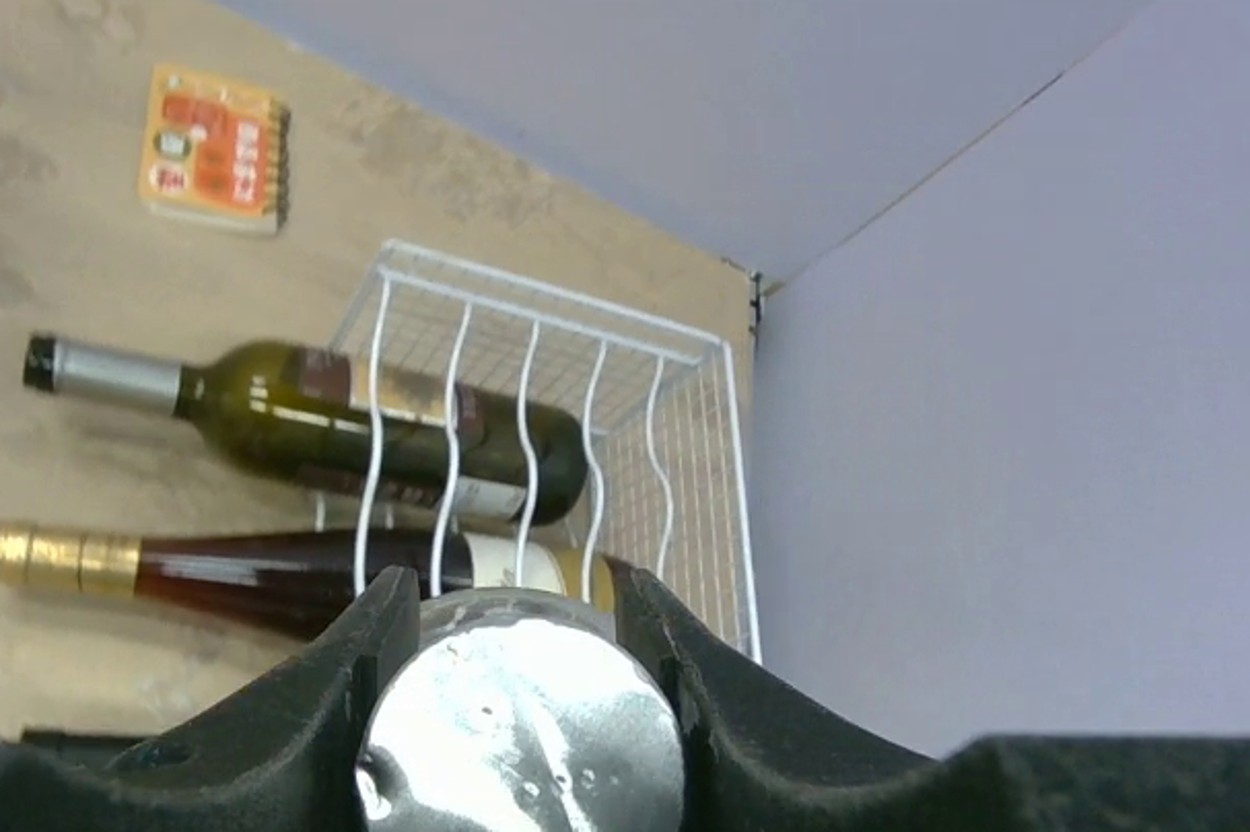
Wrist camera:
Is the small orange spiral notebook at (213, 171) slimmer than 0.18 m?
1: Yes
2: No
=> 1: Yes
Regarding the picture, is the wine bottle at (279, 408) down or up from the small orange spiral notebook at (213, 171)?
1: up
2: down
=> 2: down
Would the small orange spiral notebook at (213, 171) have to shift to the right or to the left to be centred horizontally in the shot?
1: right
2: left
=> 1: right
